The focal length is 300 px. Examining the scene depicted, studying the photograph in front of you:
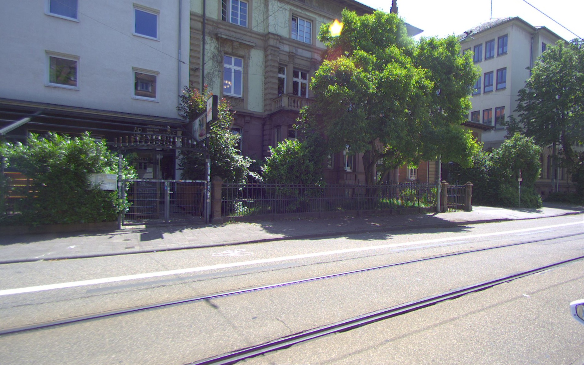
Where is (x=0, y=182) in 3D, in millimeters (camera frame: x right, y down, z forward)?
(-7450, -65, 7594)

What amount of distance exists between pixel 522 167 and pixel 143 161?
27.6 m

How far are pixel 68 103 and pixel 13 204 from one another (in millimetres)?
6844

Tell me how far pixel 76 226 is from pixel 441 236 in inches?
414

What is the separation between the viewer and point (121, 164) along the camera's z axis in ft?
33.8

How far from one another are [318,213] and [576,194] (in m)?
31.0

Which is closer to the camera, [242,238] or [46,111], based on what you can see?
[242,238]

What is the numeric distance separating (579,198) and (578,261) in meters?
31.3

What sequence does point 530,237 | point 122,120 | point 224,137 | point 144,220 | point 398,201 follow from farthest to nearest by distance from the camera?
1. point 398,201
2. point 122,120
3. point 224,137
4. point 144,220
5. point 530,237

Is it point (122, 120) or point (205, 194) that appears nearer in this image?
point (205, 194)

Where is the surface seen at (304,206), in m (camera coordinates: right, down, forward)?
(0.42, 0.92, 12.88)

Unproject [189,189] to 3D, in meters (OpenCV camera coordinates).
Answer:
(-4.27, 0.20, 12.18)

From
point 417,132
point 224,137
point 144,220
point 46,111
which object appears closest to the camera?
point 144,220

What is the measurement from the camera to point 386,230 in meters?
10.5

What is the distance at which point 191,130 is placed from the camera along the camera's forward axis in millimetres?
12496

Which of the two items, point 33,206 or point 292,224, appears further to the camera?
point 292,224

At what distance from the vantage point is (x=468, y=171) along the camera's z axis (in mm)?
24572

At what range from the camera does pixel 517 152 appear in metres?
22.8

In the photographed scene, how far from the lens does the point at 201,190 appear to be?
33.2 feet

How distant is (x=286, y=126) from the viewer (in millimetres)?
16838

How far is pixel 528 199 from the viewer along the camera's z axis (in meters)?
22.8

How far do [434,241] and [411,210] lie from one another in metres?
8.26

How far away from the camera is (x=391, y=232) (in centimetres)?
984
